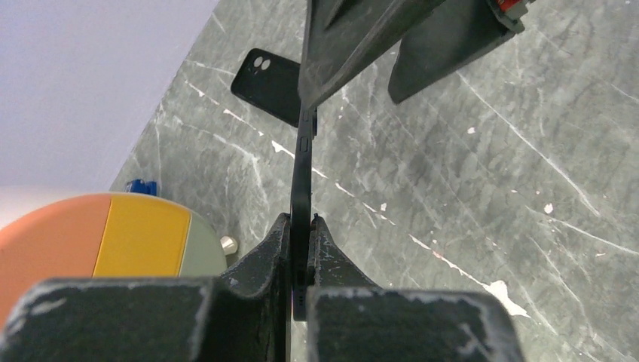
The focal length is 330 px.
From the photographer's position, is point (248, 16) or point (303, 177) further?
point (248, 16)

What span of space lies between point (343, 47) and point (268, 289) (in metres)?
0.107

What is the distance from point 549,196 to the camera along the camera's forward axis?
27.0cm

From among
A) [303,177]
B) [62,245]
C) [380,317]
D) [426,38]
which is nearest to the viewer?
[380,317]

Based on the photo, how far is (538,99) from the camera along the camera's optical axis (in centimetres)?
29.0

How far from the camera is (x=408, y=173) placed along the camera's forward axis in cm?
33.1

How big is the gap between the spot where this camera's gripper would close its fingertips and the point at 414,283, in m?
0.199

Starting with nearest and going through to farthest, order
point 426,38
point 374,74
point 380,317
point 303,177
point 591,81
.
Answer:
point 380,317, point 303,177, point 426,38, point 591,81, point 374,74

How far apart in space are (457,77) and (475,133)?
0.064 meters

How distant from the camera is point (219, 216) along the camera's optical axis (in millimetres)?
441

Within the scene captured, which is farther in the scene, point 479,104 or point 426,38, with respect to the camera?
point 479,104

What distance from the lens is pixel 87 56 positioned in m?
0.473

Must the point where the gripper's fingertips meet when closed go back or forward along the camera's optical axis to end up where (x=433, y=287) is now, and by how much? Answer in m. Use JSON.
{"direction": "forward", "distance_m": 0.147}

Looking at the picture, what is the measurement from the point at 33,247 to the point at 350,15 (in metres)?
0.255

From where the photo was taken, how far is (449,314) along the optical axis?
0.033 meters

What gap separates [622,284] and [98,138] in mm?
681

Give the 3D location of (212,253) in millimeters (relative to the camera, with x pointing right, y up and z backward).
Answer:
(-117, -77, -356)

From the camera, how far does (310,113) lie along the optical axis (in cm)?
16.1

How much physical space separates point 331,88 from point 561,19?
286 mm

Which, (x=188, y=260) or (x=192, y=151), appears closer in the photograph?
(x=188, y=260)

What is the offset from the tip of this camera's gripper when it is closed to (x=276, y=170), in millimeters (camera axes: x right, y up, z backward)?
(-47, 33, -264)

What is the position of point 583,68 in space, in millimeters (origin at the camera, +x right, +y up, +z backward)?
(230, 100, -279)

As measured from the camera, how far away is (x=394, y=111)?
355 millimetres

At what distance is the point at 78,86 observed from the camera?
48.3 cm

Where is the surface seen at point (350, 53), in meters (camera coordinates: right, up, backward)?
(0.013, 0.053, -0.134)

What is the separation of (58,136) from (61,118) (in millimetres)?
30

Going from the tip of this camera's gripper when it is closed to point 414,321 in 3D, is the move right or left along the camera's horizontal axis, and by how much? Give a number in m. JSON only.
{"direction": "right", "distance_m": 0.016}
